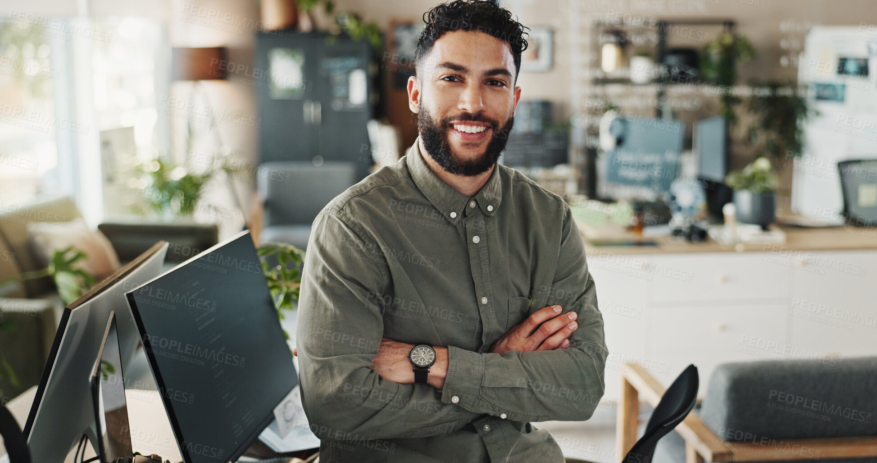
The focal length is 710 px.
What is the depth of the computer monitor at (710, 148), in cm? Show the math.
Edges: (712, 117), (712, 180)
Real span ≈ 32.4 cm
Apparent span = 180 - 117 = 63 px
Distance = focal length * real span / apparent span = 710 * 32.4 / 63 = 365.1 cm
